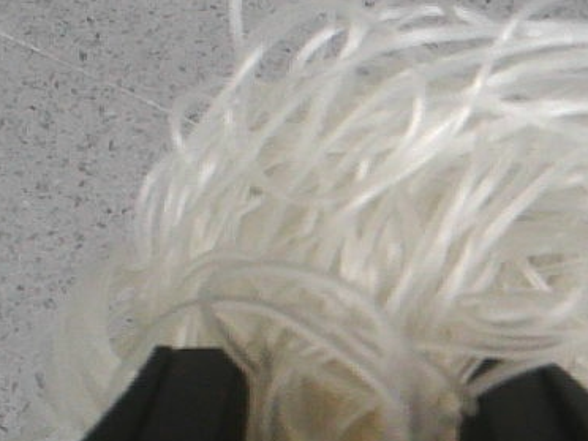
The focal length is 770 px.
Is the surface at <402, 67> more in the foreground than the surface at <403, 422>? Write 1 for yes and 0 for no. 0
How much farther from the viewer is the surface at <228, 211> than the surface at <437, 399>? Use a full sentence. The surface at <228, 211> is farther from the camera than the surface at <437, 399> by 3.0 cm.
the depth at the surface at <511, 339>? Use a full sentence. The depth at the surface at <511, 339> is 11.5 cm.
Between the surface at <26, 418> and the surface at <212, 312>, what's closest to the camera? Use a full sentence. In the comparison between the surface at <26, 418> and the surface at <212, 312>, the closer to the camera is the surface at <212, 312>.
